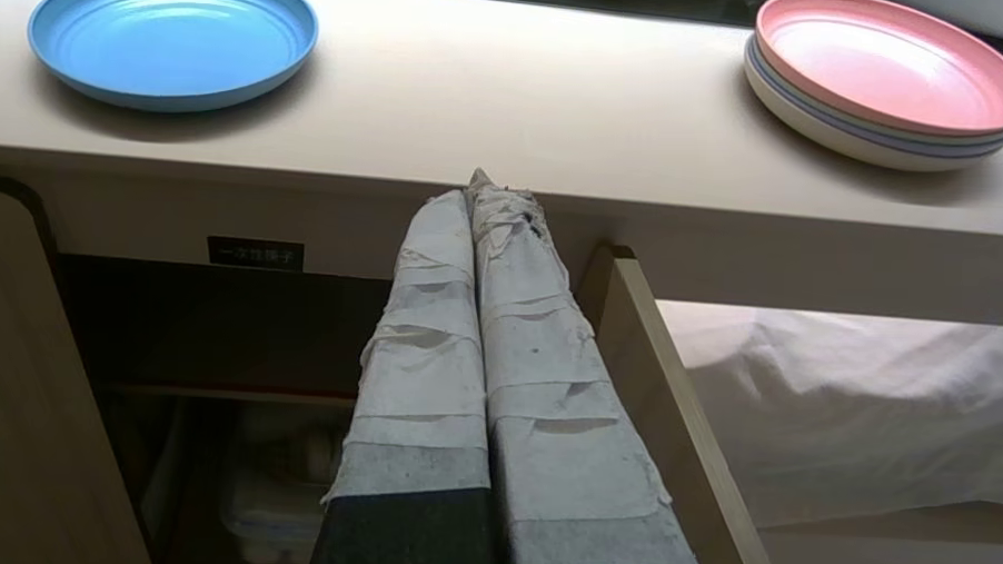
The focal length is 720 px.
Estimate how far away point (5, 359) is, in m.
0.579
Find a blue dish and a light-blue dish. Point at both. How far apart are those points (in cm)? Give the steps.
Blue dish: at (777, 82), depth ~ 54.3 cm
Light-blue dish: at (165, 36), depth ~ 54.2 cm
Offset across the image ~ 46.5 cm
Depth offset = 54.3 - 54.2 = 0.1 cm
Distance = sqrt(offset across the image**2 + depth offset**2) = sqrt(46.5**2 + 0.1**2) = 46.5 cm
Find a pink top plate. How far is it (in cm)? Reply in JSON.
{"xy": [871, 55], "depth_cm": 61.2}
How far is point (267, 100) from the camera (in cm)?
50.1
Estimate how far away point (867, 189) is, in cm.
51.3
